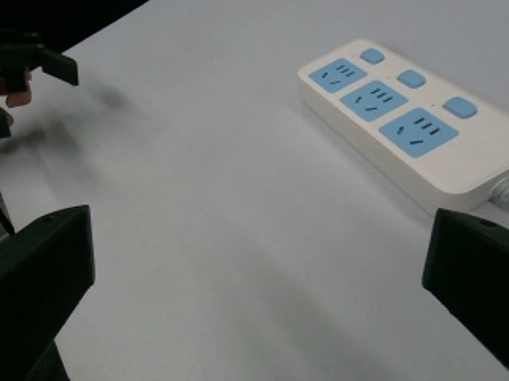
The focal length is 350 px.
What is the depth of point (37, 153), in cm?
38.5
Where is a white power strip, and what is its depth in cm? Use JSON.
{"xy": [446, 145], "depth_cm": 20.6}
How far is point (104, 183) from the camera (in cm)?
32.1
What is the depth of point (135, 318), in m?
0.229
